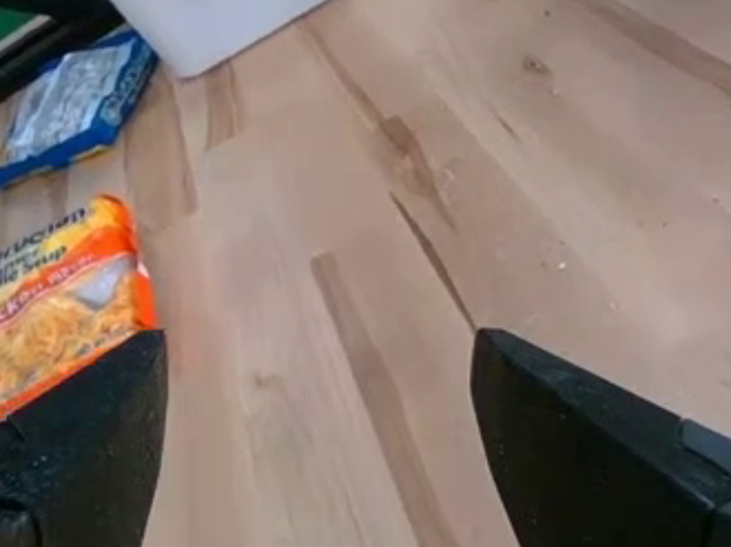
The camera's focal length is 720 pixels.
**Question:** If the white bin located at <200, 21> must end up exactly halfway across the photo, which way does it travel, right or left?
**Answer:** right

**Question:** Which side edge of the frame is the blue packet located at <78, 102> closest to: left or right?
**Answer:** left

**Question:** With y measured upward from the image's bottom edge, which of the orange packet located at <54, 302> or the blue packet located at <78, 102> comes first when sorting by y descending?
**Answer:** the blue packet

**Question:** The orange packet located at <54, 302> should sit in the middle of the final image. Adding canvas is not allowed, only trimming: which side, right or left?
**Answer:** right

